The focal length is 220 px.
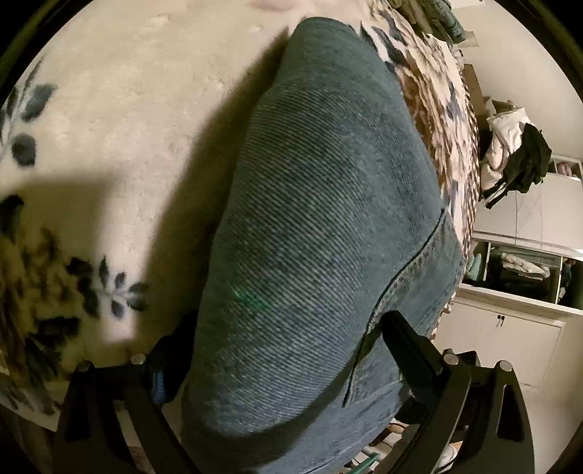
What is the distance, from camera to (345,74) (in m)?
0.063

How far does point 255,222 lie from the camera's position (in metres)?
0.063

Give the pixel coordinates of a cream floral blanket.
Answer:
(120,120)

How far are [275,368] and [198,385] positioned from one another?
0.034 metres

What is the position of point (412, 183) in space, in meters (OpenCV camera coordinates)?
(0.052, -0.028, 0.084)

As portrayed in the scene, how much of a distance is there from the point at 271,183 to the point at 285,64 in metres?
0.059

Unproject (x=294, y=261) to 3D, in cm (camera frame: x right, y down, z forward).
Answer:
(0.0, 0.4, 6.3)

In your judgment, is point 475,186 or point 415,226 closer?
point 415,226

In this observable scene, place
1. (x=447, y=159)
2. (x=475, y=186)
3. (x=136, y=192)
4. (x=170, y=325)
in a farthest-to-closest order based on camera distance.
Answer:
(x=475, y=186) → (x=447, y=159) → (x=170, y=325) → (x=136, y=192)

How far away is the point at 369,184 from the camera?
0.227 ft

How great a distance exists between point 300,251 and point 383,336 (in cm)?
7.2

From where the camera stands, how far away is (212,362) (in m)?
0.065

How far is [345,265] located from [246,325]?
0.117ft

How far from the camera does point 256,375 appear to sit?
64 millimetres

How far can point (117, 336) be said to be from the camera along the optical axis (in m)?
0.065

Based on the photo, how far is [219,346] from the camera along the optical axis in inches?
2.53

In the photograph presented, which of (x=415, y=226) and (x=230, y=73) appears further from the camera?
(x=415, y=226)

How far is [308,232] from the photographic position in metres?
0.063
